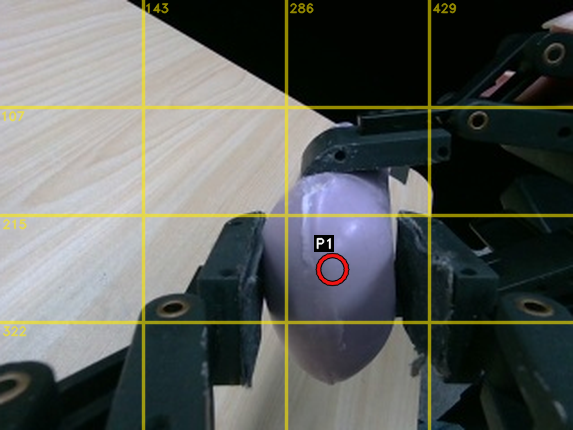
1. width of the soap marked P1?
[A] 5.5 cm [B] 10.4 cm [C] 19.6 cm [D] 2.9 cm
[D]
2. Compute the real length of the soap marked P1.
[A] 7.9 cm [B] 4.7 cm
[B]
